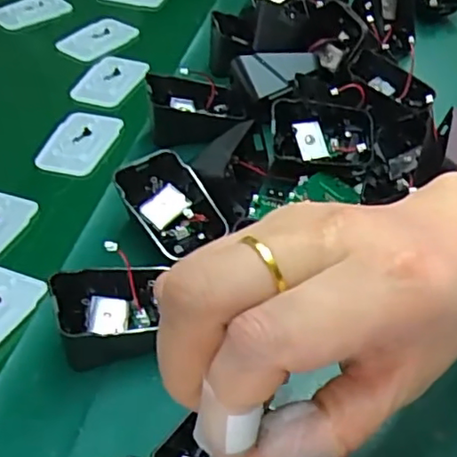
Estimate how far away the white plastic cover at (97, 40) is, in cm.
53.6
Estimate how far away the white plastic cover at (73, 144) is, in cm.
43.8
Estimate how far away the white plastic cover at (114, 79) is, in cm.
49.4
